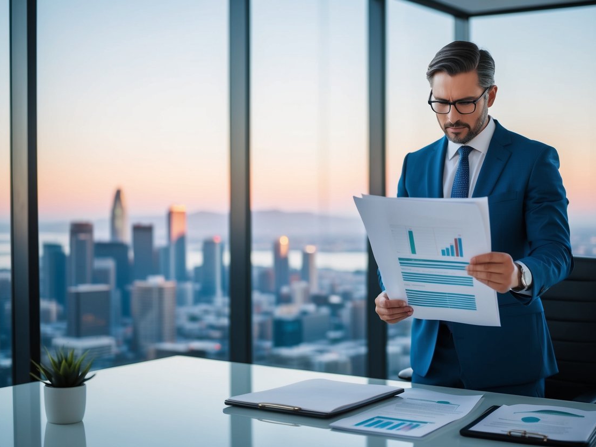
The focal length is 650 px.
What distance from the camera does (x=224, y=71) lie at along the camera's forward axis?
10.9 feet

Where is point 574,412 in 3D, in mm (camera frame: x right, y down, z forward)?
(598, 410, 1402)

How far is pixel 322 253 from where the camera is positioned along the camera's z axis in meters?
3.79

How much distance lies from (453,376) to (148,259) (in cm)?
169

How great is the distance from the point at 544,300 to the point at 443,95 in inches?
35.3

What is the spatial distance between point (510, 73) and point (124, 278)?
2.69 m

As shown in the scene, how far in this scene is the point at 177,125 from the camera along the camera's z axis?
321 centimetres

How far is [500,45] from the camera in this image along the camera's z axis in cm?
416

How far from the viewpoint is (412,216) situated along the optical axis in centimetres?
155

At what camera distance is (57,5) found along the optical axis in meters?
2.73

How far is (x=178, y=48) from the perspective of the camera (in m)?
3.24

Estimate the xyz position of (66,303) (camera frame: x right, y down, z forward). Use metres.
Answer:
(-0.98, 0.34, 2.77)

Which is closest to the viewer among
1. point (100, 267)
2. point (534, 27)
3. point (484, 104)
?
point (484, 104)

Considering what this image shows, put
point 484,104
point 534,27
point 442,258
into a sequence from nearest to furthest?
1. point 442,258
2. point 484,104
3. point 534,27

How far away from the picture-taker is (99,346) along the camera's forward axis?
9.48ft

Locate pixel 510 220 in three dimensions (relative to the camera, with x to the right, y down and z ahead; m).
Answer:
(0.59, -0.01, 1.81)

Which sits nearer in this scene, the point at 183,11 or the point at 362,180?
the point at 183,11

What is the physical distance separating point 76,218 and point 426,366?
167 centimetres

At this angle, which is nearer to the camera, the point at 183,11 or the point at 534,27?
the point at 183,11

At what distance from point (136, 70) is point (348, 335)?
6.38 ft

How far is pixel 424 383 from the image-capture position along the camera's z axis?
1.89 m

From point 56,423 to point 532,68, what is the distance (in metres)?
3.58

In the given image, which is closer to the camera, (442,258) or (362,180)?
(442,258)
